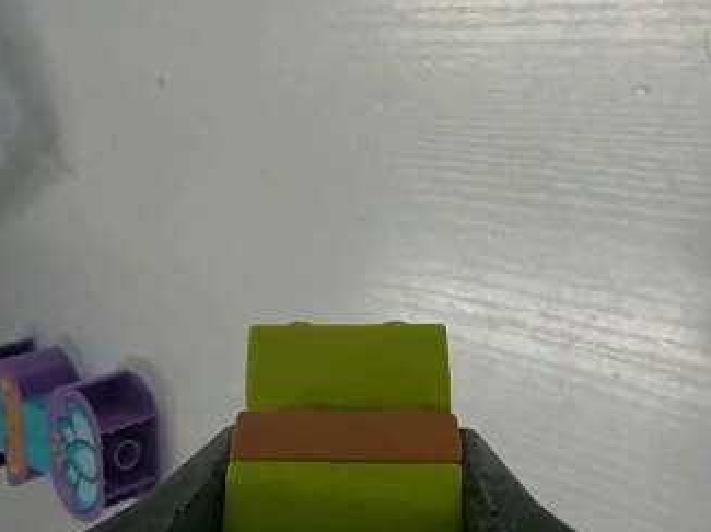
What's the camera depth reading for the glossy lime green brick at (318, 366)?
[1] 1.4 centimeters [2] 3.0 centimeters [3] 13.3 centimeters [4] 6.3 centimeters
[3] 13.3 centimeters
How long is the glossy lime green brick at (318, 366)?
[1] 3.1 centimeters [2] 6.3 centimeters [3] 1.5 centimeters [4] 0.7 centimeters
[1] 3.1 centimeters
